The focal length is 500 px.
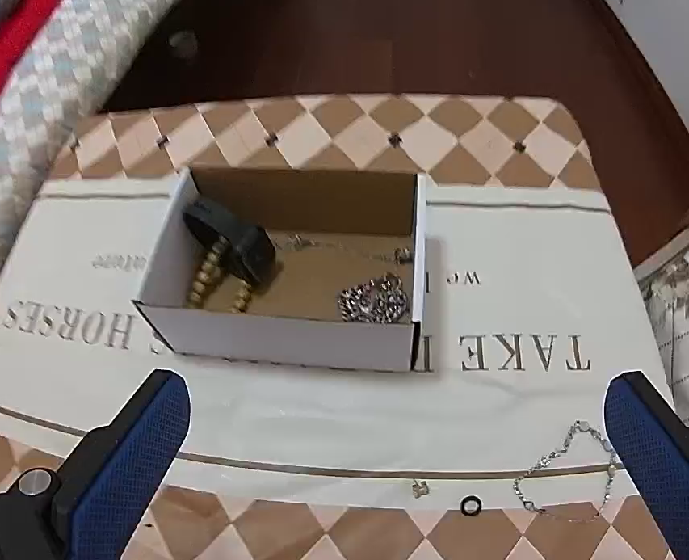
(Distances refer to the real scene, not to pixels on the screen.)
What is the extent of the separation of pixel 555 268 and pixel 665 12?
114.9 cm

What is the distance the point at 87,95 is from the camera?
60.5 cm

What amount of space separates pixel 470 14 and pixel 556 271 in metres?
1.383

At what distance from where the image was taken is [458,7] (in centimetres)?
145.7

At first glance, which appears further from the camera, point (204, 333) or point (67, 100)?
point (67, 100)

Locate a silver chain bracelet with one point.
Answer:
[565,471]

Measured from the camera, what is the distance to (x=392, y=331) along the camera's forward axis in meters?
0.285

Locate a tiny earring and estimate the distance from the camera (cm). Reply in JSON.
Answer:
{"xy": [422, 486], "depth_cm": 29.2}

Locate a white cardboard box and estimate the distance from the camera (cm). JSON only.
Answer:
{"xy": [279, 339], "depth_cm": 31.0}

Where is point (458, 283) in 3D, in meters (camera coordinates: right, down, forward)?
(0.086, 0.003, 0.371)

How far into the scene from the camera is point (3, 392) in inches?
13.35

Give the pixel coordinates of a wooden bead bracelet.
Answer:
(207, 279)

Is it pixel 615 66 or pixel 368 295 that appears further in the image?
pixel 615 66

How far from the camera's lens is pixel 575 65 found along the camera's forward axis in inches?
49.47

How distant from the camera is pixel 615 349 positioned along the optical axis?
32.9cm

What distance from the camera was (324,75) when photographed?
1262 mm

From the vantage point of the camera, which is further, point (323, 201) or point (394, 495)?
point (323, 201)

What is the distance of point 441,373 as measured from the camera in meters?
0.333

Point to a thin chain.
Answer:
(342, 243)

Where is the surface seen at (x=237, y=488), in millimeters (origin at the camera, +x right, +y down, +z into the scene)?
(-71, 135, 299)

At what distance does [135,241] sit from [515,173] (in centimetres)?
34.8

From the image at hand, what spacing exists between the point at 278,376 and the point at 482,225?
0.670 feet
